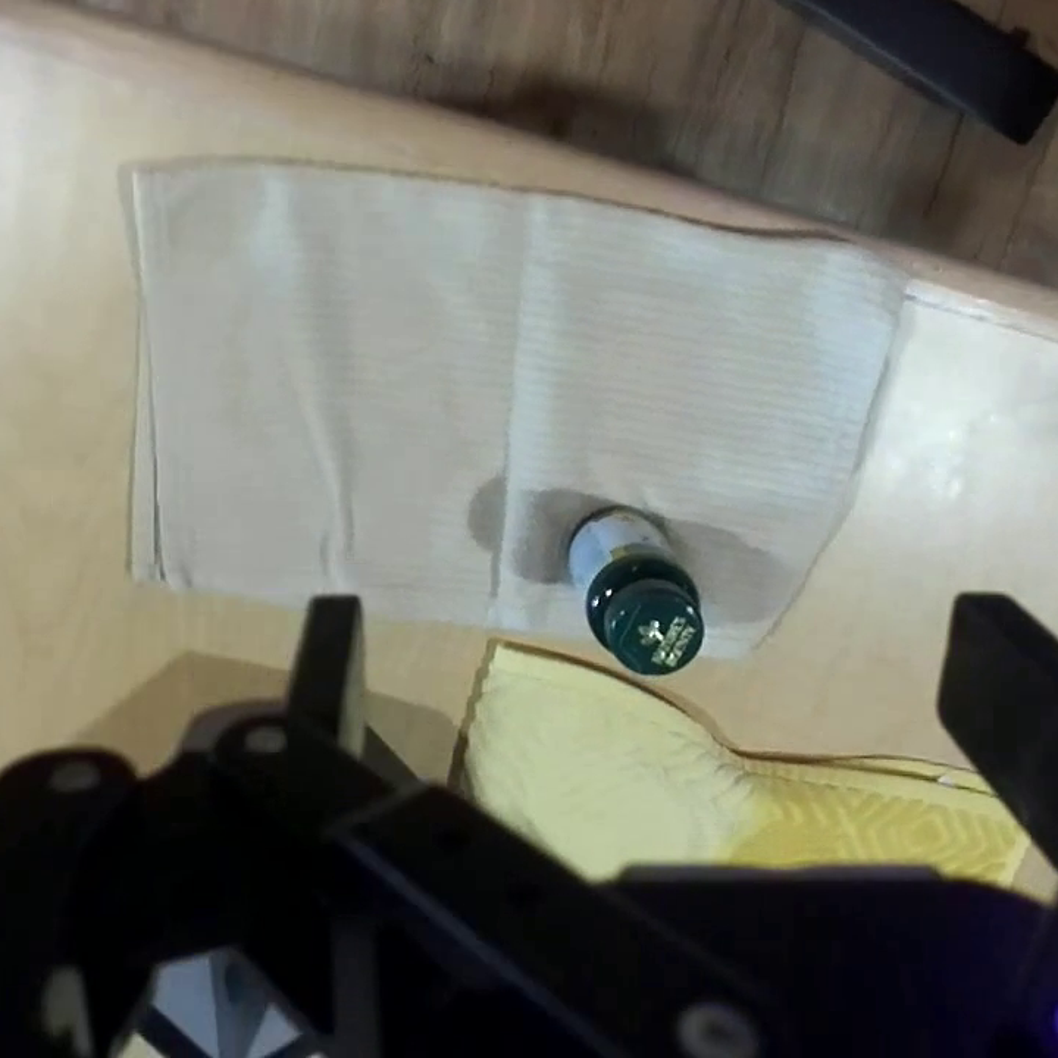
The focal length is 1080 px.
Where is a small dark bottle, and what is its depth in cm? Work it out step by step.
Location: (632, 578)
Edge pixels: (587, 620), (680, 565)
Size in pixels = √((680 - 587)² + (620 - 565)²) = 108 px
Actual size ≈ 4.7 cm
Distance from the camera = focal length × actual size / size in pixels = 1080 × 4.7 / 108 = 47.0 cm
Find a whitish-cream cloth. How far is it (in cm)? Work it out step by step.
Location: (462, 362)
Edge pixels: (147, 366), (859, 453)
Size in pixels = √((859 - 147)² + (453 - 366)²) = 717 px
Actual size ≈ 34.6 cm
Distance from the camera = focal length × actual size / size in pixels = 1080 × 34.6 / 717 = 52.1 cm
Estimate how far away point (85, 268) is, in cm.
50.5
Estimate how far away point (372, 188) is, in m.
0.49
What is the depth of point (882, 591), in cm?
56.3
